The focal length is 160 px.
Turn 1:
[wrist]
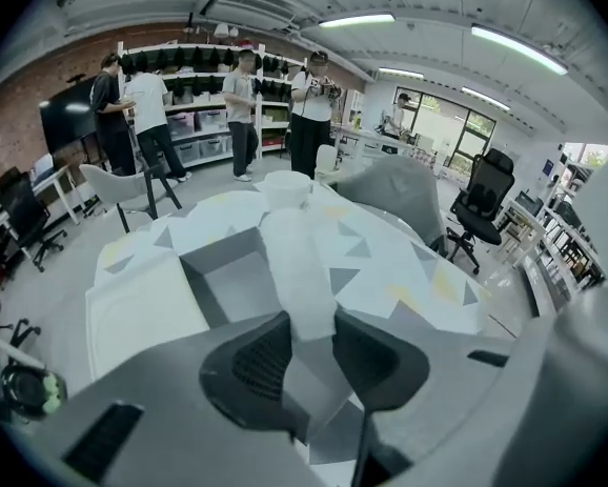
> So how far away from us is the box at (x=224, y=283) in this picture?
229 millimeters
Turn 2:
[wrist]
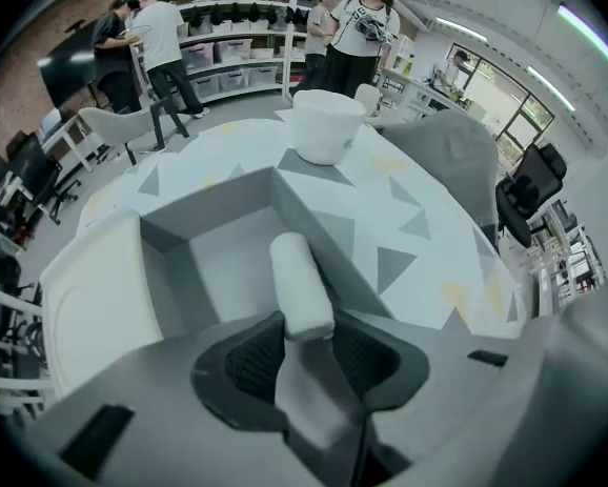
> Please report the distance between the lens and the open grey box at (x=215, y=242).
153 millimeters
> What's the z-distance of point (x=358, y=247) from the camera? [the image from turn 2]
177 millimeters
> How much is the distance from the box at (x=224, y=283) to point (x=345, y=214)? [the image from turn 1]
334 millimeters
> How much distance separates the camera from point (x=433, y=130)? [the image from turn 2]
397 millimeters
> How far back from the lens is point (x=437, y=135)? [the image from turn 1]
3513 millimeters
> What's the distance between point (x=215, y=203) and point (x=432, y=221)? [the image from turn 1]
764 millimeters
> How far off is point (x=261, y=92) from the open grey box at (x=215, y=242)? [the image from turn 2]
3258 millimeters
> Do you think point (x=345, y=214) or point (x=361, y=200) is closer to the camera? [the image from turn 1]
point (x=345, y=214)
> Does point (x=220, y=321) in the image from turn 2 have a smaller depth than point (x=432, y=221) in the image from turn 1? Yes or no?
yes
